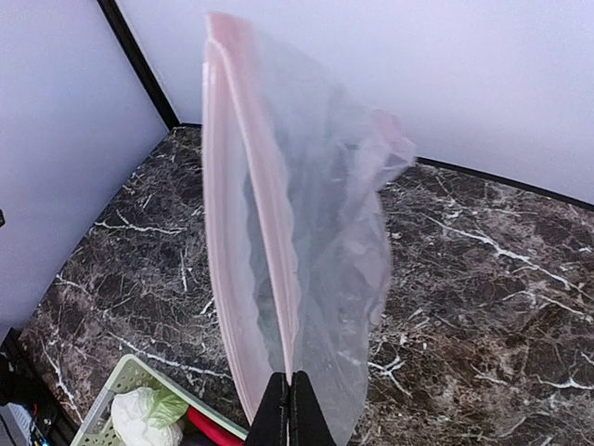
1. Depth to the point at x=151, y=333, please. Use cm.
Roughly 47.1 cm from the viewpoint.
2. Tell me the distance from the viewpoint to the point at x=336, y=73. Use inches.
20.7 in or so.
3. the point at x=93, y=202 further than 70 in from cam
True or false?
False.
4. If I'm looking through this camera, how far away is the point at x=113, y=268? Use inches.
Roughly 22.6 in.
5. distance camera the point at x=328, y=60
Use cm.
About 51.3 cm from the camera.
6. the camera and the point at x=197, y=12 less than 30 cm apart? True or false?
False.
